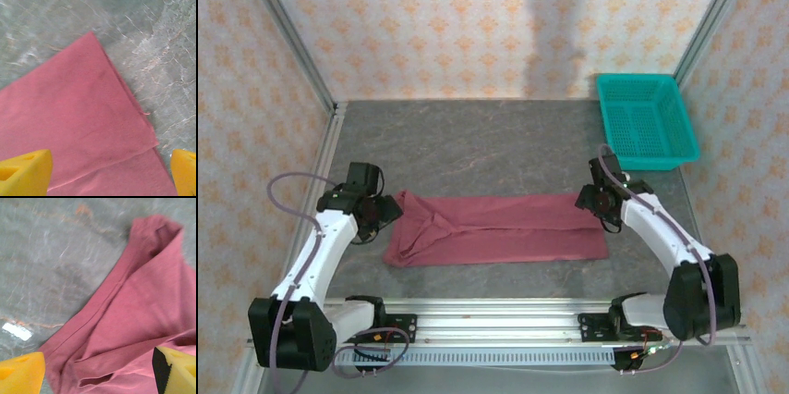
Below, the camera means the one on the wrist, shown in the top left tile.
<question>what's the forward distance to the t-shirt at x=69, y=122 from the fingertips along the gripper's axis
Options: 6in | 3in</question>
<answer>3in</answer>
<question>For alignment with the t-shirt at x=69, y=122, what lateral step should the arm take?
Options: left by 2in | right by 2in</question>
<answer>left by 2in</answer>
